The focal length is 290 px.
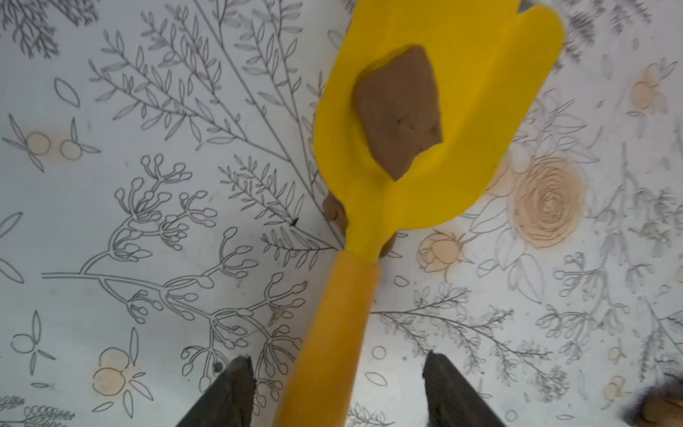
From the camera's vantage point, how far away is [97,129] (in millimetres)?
92

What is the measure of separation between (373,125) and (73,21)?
0.329ft

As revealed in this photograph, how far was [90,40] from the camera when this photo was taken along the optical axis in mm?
88

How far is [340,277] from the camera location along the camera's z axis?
100mm

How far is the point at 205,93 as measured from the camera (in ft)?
0.320

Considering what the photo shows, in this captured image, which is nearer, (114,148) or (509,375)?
(114,148)

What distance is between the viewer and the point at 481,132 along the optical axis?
10.8 centimetres

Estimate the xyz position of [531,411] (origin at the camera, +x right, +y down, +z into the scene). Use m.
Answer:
(0.094, 0.092, 0.149)

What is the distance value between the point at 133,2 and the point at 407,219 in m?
0.116

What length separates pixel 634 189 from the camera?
0.470ft

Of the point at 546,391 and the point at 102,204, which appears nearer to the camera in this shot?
the point at 102,204

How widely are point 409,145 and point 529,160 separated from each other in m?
0.062

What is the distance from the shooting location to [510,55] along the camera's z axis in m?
0.102

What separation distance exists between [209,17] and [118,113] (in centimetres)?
4.3

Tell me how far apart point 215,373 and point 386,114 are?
0.112 meters

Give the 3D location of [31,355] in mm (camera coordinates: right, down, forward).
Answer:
(-107, 46, 98)

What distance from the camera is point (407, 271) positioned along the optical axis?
12.4 cm

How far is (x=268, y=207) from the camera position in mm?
108

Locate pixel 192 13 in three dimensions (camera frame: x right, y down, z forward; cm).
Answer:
(-5.0, -6.3, 9.3)

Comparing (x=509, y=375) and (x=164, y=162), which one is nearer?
(x=164, y=162)

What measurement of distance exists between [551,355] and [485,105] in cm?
12.1
